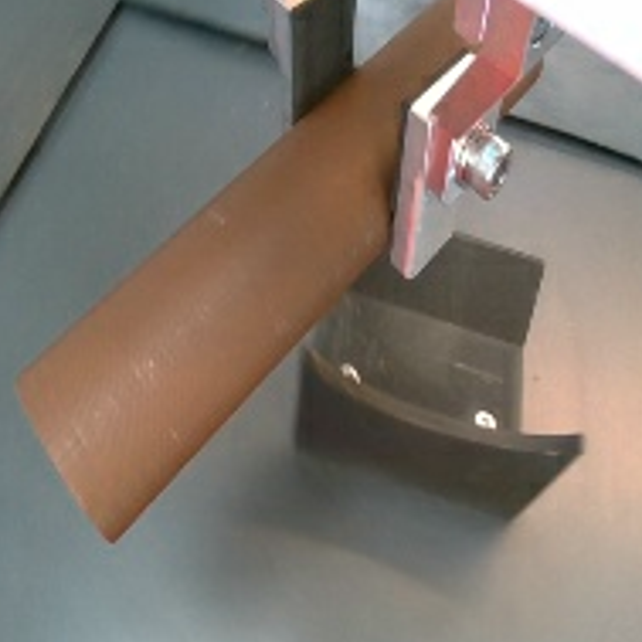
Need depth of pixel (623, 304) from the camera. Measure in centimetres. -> About 33.8 cm from the camera.
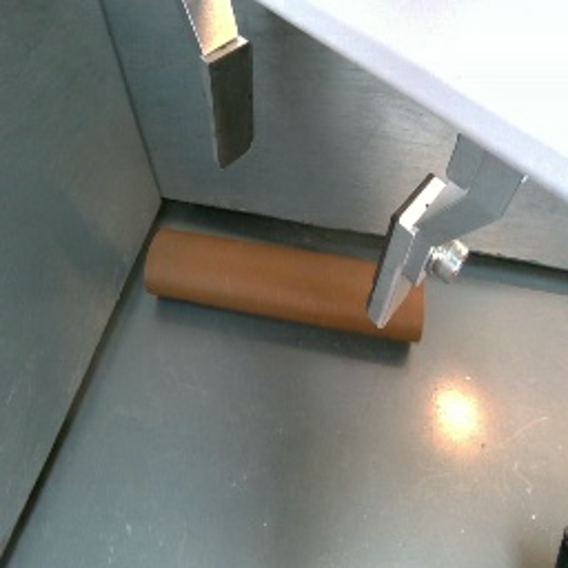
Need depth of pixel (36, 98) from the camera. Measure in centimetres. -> About 18.3 cm from the camera.
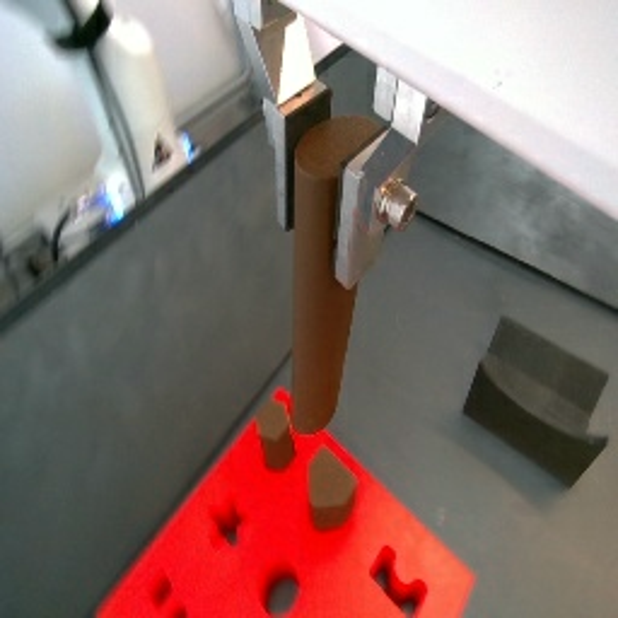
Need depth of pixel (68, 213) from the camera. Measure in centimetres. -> About 63.1 cm from the camera.
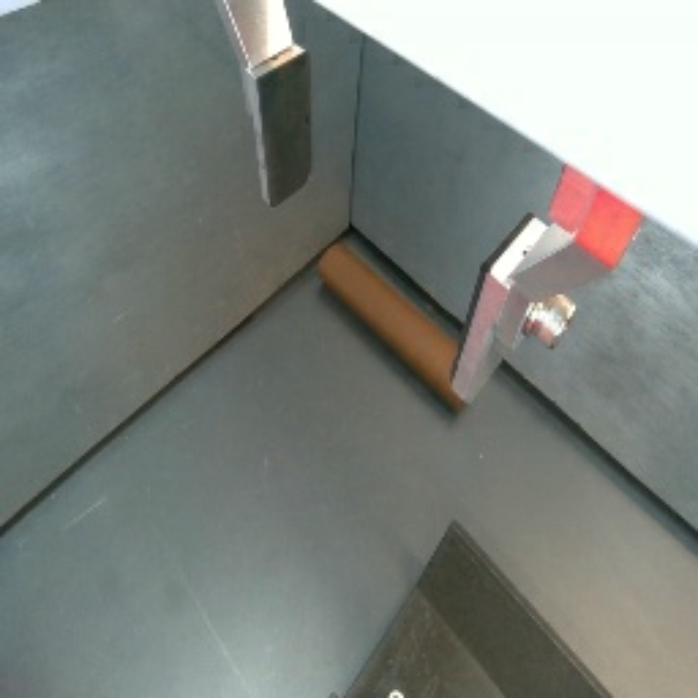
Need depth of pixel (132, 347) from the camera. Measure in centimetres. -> About 31.5 cm from the camera.
